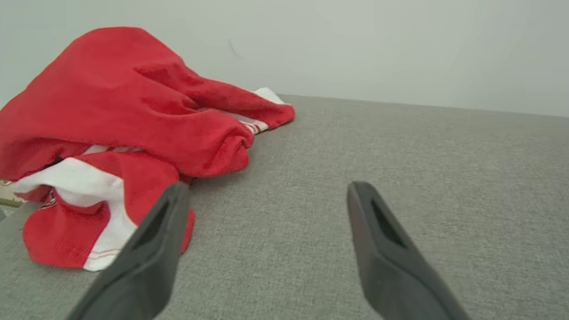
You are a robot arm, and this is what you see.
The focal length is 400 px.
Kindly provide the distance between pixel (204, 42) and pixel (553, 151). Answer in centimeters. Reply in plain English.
I'd say 52.2 cm.

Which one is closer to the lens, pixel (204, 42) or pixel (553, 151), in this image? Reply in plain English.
Pixel (553, 151) is closest.

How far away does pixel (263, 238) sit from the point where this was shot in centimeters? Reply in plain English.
Roughly 26.4 cm.

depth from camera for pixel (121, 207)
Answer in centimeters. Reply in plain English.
Looks like 27.9 cm.

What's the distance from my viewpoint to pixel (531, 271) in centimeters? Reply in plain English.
Around 23.5 cm.

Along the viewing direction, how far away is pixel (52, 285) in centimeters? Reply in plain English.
That's 24.2 cm.

